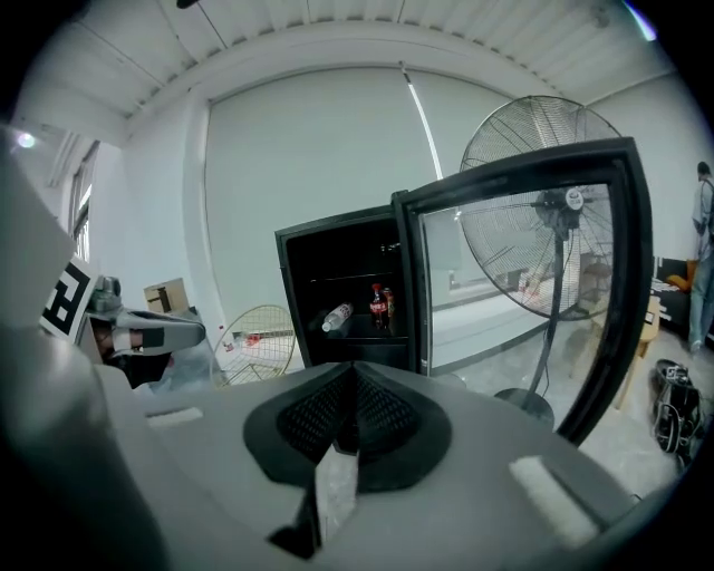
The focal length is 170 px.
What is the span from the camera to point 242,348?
3.550 ft

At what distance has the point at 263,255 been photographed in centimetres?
106.0

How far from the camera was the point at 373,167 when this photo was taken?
972 millimetres

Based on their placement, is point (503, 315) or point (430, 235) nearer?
point (430, 235)

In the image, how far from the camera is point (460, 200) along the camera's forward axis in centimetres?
21.8

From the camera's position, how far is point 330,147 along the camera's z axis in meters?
0.940

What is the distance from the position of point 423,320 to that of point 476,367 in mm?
1161

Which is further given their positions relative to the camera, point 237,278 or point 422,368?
point 237,278

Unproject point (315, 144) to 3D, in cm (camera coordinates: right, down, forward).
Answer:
(-24.8, -89.5, 93.2)

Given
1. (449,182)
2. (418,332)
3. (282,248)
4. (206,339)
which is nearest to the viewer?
(449,182)

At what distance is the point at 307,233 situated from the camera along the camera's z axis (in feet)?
1.413

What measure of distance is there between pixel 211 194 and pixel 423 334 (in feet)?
5.085

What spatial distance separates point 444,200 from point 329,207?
895 millimetres

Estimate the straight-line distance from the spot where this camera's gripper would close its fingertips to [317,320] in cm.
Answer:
49.0

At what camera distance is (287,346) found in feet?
3.578

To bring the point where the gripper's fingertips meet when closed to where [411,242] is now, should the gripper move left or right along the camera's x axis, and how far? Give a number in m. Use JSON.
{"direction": "right", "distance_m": 0.118}

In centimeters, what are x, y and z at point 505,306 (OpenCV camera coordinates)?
(112.9, 19.8, 98.6)

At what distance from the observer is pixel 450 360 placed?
1.000 meters

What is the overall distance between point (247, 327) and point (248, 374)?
0.348 m

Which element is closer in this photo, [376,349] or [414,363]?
[414,363]

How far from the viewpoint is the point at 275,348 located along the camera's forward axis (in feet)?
3.514

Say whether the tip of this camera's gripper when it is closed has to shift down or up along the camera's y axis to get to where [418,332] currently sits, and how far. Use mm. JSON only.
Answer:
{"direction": "down", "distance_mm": 63}

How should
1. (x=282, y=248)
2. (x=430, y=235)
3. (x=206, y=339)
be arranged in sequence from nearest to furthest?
(x=430, y=235), (x=282, y=248), (x=206, y=339)

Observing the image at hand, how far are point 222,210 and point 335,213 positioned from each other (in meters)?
0.829

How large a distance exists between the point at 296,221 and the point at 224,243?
566 millimetres

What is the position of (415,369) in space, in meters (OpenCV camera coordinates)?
(0.150, 0.216, 0.362)

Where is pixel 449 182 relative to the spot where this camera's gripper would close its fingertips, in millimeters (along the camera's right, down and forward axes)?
(149, -196, 102)
